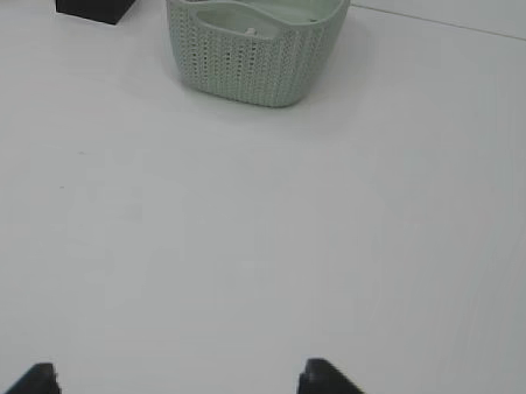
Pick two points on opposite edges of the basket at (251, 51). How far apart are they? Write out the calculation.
Real span ≈ 13.5 cm
Opposite edges: (174, 53), (329, 53)
Span in the image = 329 - 174 = 155 px
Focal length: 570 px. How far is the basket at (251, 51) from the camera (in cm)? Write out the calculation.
Depth = focal length × real span / span in the image = 570 × 13.5 / 155 = 49.6 cm
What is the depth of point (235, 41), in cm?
47.7
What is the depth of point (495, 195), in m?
0.47
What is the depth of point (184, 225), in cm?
44.0
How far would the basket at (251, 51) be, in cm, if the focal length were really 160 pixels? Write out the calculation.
Depth = focal length × real span / span in the image = 160 × 13.5 / 155 = 13.9 cm
